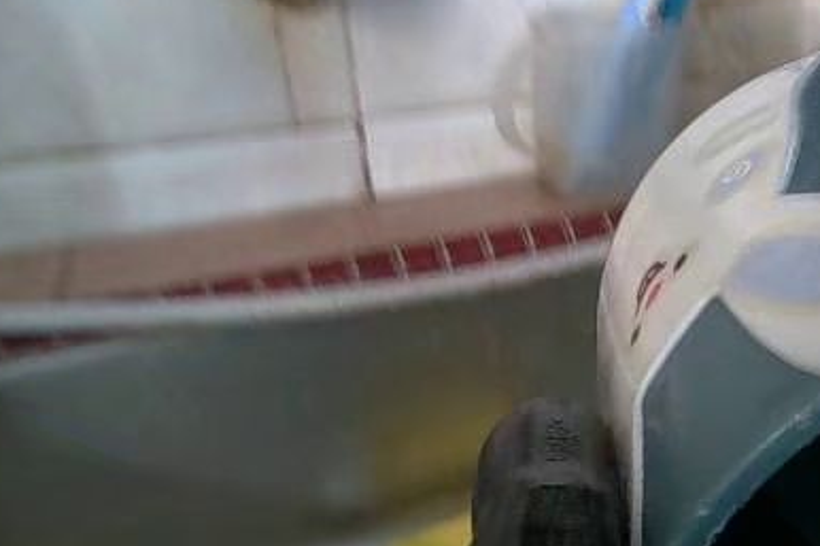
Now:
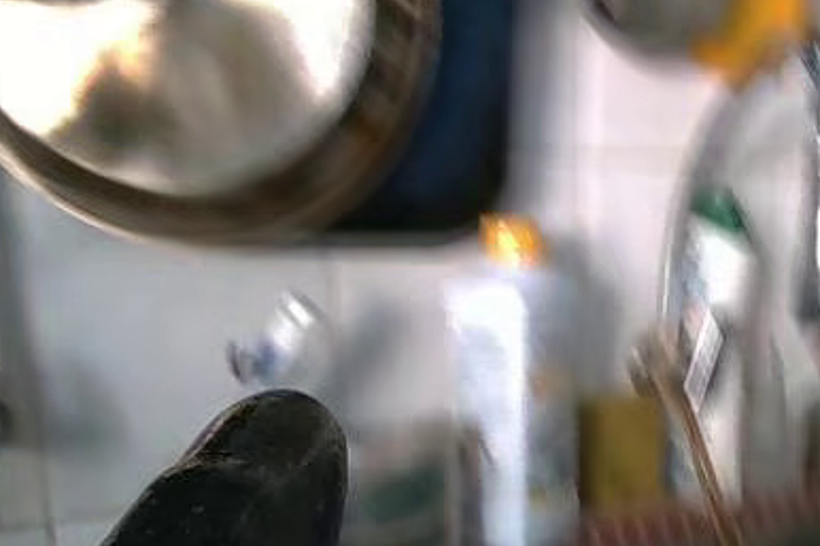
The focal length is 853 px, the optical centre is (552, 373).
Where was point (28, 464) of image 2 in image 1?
[331, 28]
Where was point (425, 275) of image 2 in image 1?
out of view
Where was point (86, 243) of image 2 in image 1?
out of view
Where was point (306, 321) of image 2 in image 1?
out of view
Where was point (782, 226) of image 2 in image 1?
out of view
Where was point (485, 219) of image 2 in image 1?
out of view
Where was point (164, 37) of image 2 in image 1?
out of view
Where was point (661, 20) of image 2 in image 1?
out of view
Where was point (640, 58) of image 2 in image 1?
out of view
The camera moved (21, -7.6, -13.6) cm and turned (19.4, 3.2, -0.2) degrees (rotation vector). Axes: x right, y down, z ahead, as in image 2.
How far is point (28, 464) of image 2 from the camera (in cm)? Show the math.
Match in image 1: (331, 28)
Lens distortion: small
Without the rotation = (331, 28) rotated by (-19.4, -3.2, 0.2) degrees = (298, 330)
Shift in x = 298 - 28 = 270 px
Pixels from centre = 298 - 552 = -254 px
Depth = (focal length * move right - pixels from centre * move ahead) / shift = (853 * 21 - (-254) * (-13.6)) / 270 = (17913 - 3454.4) / 270 = 14458.6 / 270 = 53.6 cm
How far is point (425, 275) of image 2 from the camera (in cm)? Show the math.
Match in image 1: out of view, so can't triangulate
Depth: about 61.2 cm
